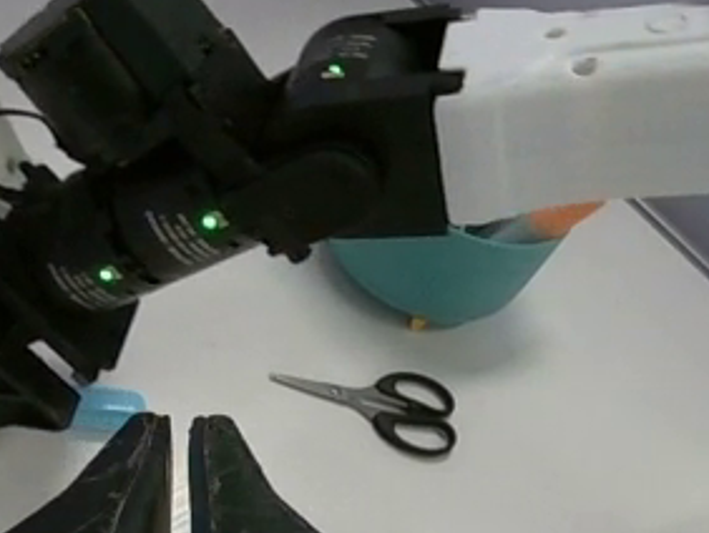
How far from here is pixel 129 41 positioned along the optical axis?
0.330m

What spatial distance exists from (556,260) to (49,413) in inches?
17.66

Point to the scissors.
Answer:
(373,403)

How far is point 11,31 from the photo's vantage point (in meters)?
0.701

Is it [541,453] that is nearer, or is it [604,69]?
[604,69]

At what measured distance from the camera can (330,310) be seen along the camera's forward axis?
636mm

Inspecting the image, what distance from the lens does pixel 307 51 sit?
0.364m

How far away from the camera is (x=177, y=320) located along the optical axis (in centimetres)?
57.9

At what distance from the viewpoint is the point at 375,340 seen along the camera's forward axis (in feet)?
2.078

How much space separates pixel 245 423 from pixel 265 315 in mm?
85

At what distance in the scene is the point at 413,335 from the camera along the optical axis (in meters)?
0.649

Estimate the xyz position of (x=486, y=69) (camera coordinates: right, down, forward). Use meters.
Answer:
(0.041, -0.062, 0.325)

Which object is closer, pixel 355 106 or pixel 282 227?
pixel 355 106

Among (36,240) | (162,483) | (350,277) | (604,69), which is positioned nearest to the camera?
(162,483)

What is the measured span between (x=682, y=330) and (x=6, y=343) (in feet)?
1.742

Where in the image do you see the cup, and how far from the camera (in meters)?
(436, 280), 0.616 meters

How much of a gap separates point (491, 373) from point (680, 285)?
0.229 m

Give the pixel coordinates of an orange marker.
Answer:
[561, 219]

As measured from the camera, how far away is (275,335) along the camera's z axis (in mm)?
603

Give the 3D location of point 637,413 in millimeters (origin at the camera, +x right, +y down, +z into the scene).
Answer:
(187, 99, 684)
